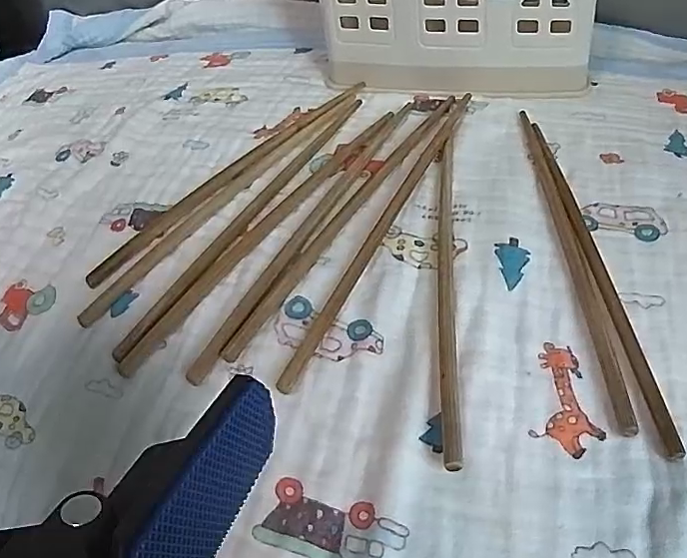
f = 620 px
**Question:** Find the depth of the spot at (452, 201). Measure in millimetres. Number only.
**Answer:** 325

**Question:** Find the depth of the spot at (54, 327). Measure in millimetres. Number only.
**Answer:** 305

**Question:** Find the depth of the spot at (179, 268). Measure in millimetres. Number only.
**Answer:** 325

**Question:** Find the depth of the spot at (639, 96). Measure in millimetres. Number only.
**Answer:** 379

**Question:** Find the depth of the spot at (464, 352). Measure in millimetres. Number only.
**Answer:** 256

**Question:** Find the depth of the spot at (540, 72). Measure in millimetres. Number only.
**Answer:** 382

